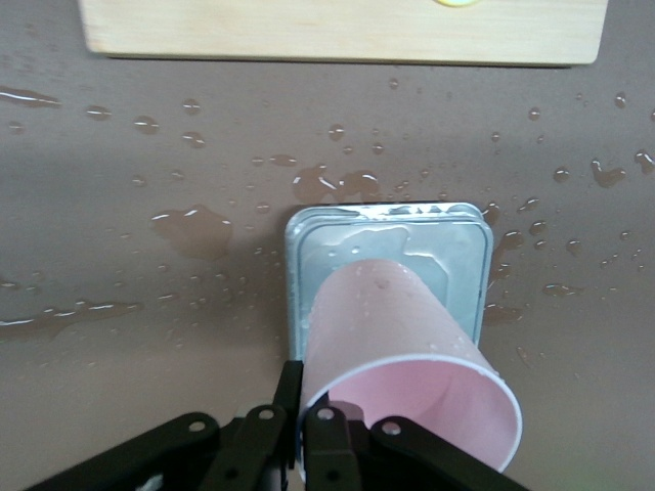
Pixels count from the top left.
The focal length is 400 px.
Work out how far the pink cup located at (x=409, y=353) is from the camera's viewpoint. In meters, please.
0.119 m.

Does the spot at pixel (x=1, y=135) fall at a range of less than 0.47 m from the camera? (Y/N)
Y.

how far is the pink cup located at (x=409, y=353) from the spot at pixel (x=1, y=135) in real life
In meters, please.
0.286 m.

